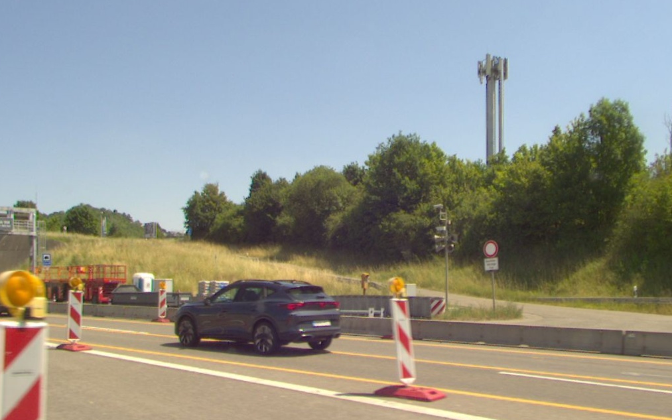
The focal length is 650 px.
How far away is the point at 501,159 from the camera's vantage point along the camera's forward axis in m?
60.3

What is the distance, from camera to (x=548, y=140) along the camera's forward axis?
49.3 metres

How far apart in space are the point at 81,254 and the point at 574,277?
55.6 metres

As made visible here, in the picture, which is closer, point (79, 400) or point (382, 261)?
point (79, 400)

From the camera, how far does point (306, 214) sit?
71.4 m

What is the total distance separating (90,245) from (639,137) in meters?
59.8

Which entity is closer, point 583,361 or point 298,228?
point 583,361

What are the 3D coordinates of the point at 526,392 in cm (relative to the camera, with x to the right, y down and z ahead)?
(261, 240, 866)

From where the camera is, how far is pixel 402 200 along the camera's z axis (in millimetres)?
57449

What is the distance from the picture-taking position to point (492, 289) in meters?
41.1

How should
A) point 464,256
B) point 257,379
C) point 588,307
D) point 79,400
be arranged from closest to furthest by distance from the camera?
point 79,400, point 257,379, point 588,307, point 464,256

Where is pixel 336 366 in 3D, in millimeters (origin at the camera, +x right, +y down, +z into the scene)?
(5, 2683, 11410)

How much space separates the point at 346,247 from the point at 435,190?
11223 mm

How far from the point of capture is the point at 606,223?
4334 centimetres

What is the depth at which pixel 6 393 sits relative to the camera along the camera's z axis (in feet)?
28.2

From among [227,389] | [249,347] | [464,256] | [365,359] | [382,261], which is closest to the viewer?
[227,389]

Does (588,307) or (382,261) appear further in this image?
(382,261)

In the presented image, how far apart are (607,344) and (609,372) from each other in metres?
3.78

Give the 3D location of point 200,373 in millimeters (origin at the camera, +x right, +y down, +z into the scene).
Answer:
(-2180, 2532, 10338)

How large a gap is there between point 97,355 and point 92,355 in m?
0.09

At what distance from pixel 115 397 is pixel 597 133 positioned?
1622 inches

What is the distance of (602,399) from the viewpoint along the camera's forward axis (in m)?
8.26

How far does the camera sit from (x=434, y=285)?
4622 centimetres
